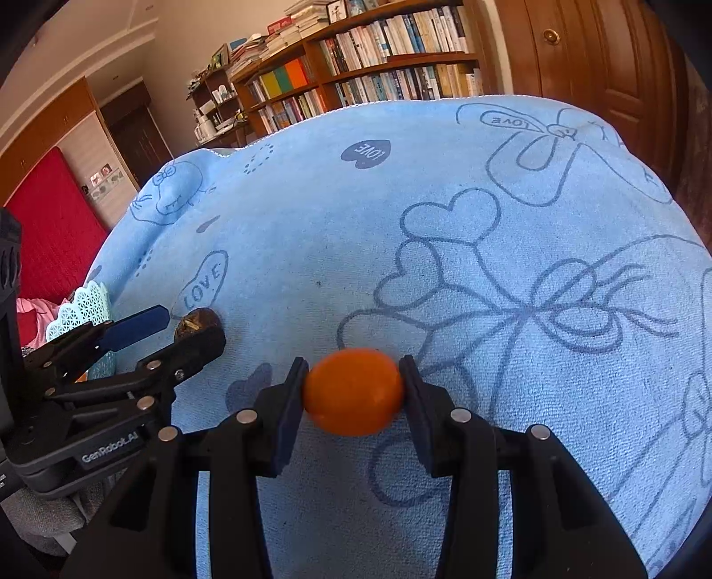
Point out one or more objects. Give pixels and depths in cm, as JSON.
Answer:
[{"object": "small orange fruit", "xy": [353, 391], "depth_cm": 9.6}, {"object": "towel", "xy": [445, 232], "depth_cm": 17.2}]

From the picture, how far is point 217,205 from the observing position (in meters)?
0.338

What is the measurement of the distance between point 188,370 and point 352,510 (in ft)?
0.324

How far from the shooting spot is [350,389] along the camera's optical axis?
9.7cm

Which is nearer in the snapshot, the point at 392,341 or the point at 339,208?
the point at 392,341

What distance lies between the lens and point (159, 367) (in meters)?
0.095

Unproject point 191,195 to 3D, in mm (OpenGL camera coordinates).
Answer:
(-278, 168, -389)

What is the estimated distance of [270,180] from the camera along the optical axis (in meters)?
0.326

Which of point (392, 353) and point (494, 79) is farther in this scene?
point (494, 79)

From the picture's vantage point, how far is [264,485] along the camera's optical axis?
10.5cm

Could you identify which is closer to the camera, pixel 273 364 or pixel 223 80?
pixel 273 364

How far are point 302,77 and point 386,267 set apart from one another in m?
1.610

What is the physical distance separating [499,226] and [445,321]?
8.3 cm

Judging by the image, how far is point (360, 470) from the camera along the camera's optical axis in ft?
0.331

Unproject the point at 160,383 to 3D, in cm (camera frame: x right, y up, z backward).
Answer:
(-8.2, -3.8, -9.1)

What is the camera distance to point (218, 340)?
0.451ft

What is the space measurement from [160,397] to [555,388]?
169 millimetres

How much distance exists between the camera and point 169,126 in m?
3.186
